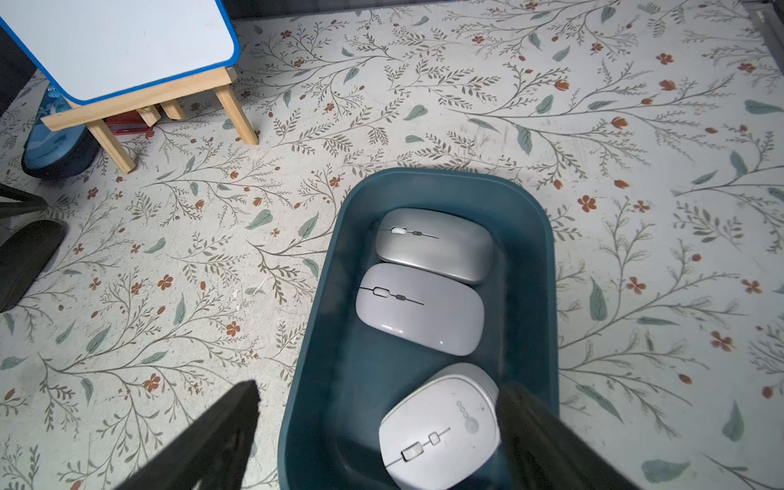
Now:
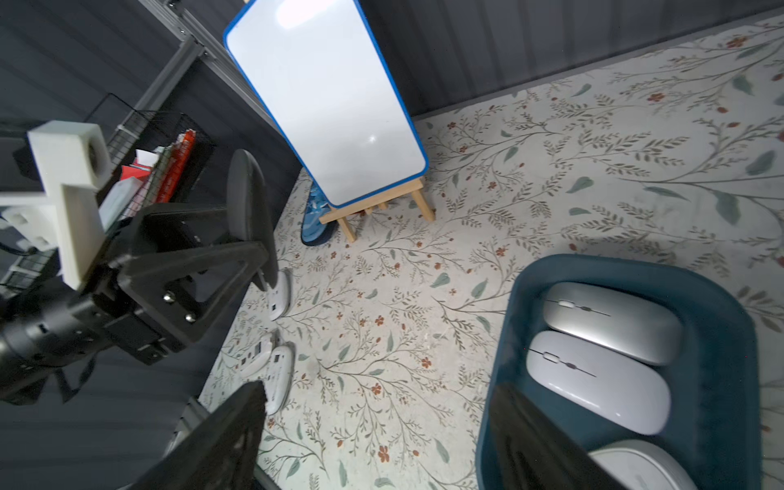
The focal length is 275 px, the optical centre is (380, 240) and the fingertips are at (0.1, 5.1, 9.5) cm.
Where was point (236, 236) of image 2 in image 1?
out of view
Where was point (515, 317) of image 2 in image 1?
[344, 253]
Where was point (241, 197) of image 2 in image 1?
out of view
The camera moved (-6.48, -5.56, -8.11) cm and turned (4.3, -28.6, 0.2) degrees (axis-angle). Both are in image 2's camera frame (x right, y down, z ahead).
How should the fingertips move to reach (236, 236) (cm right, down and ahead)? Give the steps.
Same point in image 1: out of view, so can't triangulate
Depth by eye ≈ 19.8 cm
Right of the camera = (x − centre x) × depth / focal length = (236 − 380) × 19.8 / 275 = -10.4 cm
Down from the camera = (y − centre y) × depth / focal length = (236 − 240) × 19.8 / 275 = -0.3 cm
From the fingertips = (right, down, depth) − fingertips = (-10.4, -0.3, 19.8) − (0.1, 5.1, 9.5) = (-10.5, -5.4, 10.3) cm
Between the fingers? no
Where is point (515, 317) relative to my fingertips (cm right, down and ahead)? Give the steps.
Same point in image 1: (344, 253)
Lens distortion: small, but non-square pixels can throw off triangulation
Depth by eye ≈ 29.9 cm
Right of the camera ≈ 14.8 cm
Down from the camera ≈ 7.9 cm
From the fingertips = (right, down, depth) − fingertips = (14.8, 7.9, 29.9) − (0.1, 5.1, 9.5) = (14.7, 2.8, 20.4) cm
Between the fingers? no
